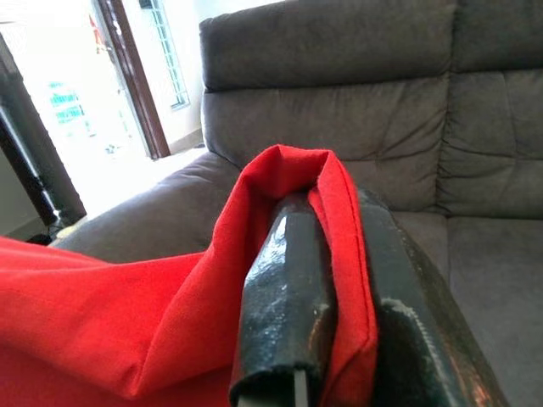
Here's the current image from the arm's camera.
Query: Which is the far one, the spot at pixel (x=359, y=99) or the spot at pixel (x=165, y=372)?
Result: spot at pixel (x=359, y=99)
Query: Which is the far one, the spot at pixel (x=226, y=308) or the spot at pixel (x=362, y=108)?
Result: spot at pixel (x=362, y=108)
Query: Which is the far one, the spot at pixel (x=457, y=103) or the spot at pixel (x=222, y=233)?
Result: spot at pixel (x=457, y=103)
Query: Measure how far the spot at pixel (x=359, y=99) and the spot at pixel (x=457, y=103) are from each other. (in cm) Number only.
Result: 21.7
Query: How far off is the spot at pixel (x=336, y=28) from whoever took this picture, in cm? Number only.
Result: 80.4
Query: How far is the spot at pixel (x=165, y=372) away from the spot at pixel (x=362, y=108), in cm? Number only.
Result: 84.3
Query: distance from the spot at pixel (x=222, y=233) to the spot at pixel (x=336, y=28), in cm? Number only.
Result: 84.8
